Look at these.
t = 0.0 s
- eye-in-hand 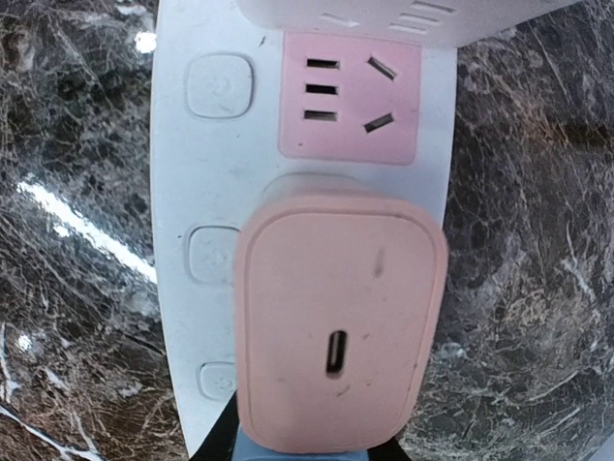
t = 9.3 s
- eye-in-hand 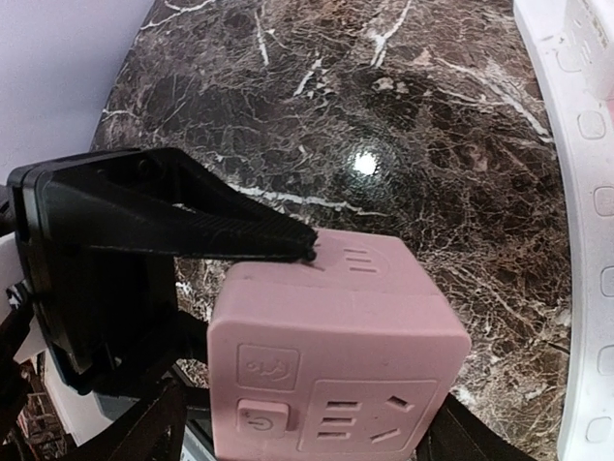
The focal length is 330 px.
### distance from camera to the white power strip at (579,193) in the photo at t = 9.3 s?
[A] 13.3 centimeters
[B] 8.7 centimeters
[A] 13.3 centimeters

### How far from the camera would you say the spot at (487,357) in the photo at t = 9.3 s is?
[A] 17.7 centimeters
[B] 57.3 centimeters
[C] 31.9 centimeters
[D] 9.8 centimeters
[A] 17.7 centimeters

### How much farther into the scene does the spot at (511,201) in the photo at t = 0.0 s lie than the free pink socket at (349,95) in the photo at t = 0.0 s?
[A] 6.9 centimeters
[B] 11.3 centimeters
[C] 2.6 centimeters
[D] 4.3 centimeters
[D] 4.3 centimeters

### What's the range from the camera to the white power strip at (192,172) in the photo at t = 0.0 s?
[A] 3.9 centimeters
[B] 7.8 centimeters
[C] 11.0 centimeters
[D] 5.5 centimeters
[B] 7.8 centimeters

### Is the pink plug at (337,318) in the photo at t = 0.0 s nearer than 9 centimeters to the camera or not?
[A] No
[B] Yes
[B] Yes

